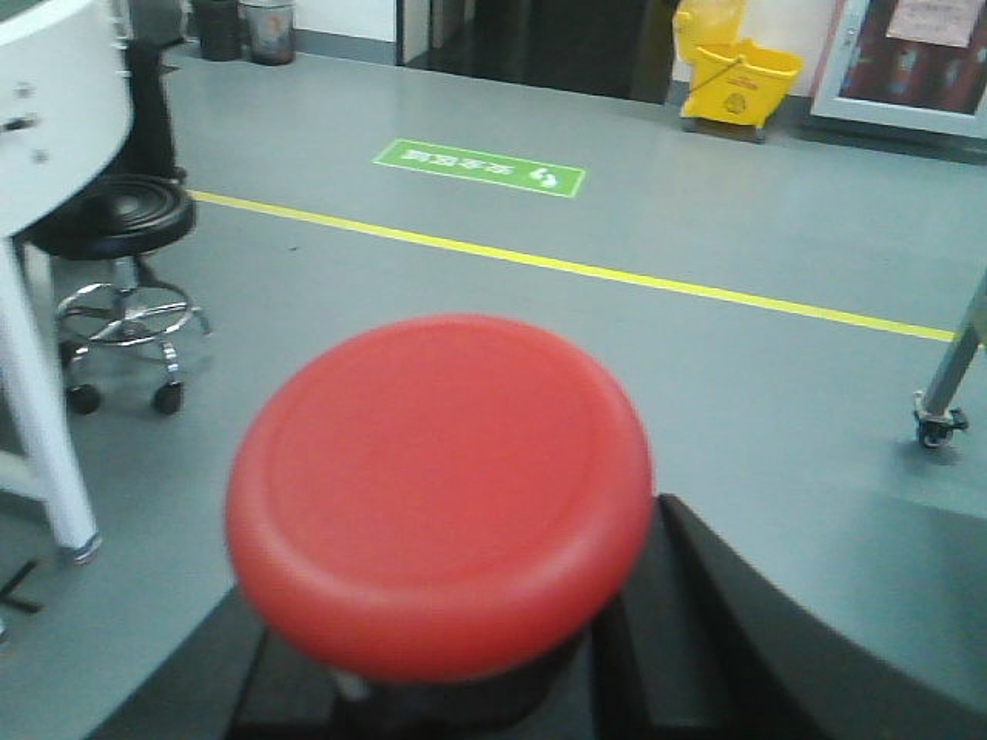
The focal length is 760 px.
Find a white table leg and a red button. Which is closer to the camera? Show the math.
White table leg: at (39, 418), depth ≈ 119.8 cm
Red button: at (440, 491), depth ≈ 7.2 cm
Compare the depths: 7.2 < 119.8
Answer: red button
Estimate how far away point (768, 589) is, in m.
0.09
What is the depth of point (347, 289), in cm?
216.7
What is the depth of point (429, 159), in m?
2.99
